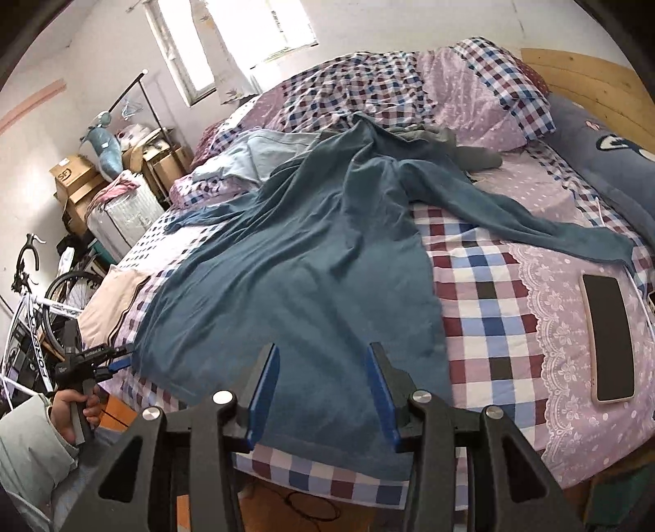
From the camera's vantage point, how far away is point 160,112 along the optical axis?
3.932 feet

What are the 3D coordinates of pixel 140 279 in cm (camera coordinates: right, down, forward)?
(-46.7, -1.2, 51.6)

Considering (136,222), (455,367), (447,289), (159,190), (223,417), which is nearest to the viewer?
(223,417)

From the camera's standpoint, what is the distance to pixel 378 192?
1.302 ft

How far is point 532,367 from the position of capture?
17.0 cm

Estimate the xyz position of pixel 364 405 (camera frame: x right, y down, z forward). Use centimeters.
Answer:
(3.7, 11.2, 21.2)

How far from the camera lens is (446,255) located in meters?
0.300

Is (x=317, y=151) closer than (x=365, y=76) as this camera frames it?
Yes

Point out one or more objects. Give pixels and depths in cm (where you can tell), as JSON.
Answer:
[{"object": "pillow", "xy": [491, 94]}, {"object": "dark cushion", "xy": [606, 163]}, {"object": "phone", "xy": [608, 339]}, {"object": "checked bedspread", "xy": [487, 311], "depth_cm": 22.8}, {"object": "bicycle", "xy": [32, 303]}]

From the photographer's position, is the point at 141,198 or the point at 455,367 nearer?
the point at 455,367

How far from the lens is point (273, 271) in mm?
366

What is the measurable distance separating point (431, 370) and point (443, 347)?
0.090ft

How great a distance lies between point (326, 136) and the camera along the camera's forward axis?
25.48 inches

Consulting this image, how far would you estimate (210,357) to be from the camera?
0.986ft

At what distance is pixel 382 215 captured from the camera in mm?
376

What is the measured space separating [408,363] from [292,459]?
15.5 centimetres

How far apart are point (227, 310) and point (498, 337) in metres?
0.343

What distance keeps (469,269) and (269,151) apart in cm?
70.9
